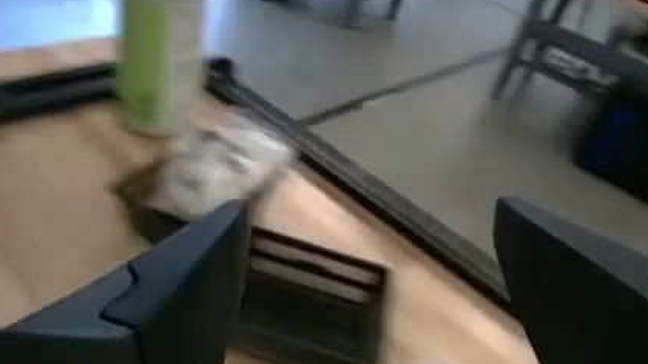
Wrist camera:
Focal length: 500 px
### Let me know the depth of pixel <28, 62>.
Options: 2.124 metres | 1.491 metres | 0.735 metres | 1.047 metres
0.735 metres

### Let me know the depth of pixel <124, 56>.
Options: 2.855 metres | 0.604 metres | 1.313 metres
0.604 metres

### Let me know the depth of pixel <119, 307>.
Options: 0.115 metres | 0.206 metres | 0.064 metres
0.064 metres

